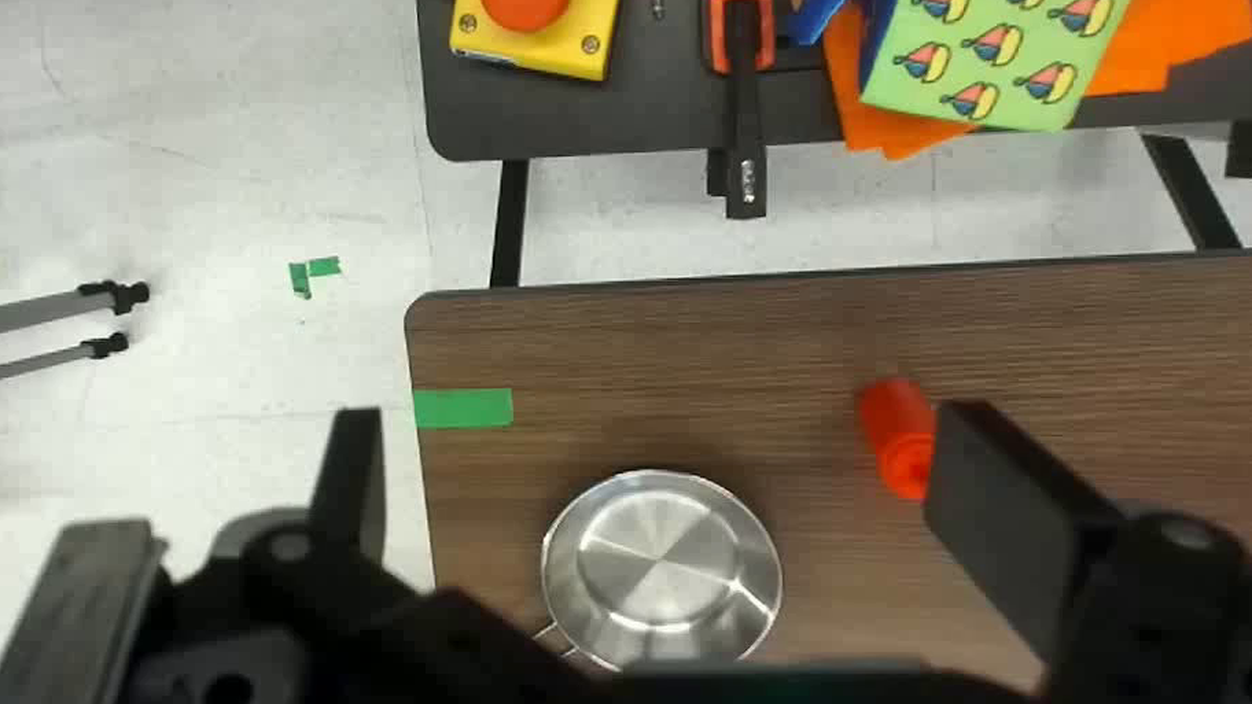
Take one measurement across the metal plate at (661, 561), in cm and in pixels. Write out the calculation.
Actual size ≈ 13.7 cm
Edge pixels: (543, 577), (777, 557)
Apparent size = √((777 − 543)² + (577 − 557)²) = 235 px
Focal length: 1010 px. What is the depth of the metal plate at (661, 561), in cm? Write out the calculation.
Distance from the camera = focal length × actual size / apparent size = 1010 × 13.7 / 235 = 58.9 cm
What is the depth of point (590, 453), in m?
0.605
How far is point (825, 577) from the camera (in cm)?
59.9
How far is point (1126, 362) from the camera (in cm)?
53.0
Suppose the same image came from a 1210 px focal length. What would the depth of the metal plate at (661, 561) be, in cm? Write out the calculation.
Distance from the camera = focal length × actual size / apparent size = 1210 × 13.7 / 235 = 70.5 cm
